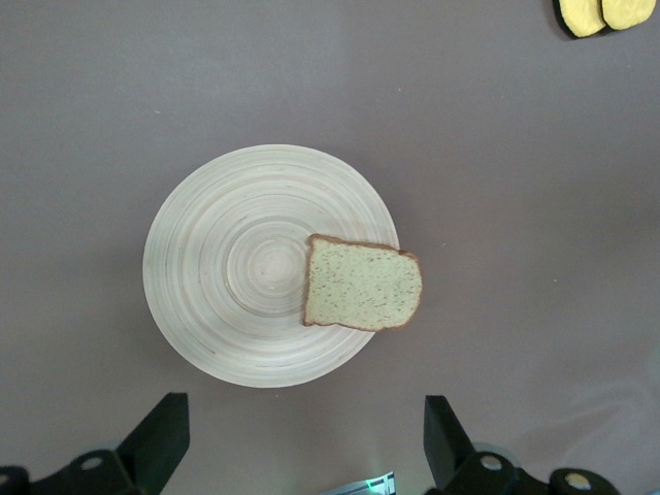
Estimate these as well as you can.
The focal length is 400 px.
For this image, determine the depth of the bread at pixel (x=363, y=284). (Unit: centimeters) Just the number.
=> 49
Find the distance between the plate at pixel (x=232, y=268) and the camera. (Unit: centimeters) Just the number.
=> 48
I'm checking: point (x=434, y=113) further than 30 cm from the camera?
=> yes
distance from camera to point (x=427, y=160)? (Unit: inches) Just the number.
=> 20
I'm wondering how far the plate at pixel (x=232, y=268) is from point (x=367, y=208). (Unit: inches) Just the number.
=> 7
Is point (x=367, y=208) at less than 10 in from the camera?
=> no
